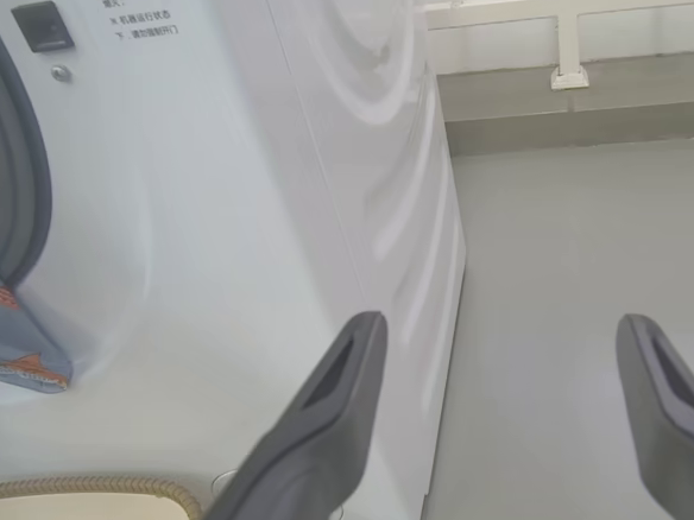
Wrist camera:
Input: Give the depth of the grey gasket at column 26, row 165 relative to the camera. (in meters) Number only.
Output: 0.361
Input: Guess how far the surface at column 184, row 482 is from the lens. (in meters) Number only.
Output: 0.501
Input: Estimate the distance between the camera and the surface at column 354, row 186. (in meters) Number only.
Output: 0.398
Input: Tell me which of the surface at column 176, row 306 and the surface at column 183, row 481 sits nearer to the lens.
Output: surface at column 176, row 306
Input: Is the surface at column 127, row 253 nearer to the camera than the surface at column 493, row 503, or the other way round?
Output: surface at column 127, row 253
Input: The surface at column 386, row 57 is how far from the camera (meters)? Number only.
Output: 0.474
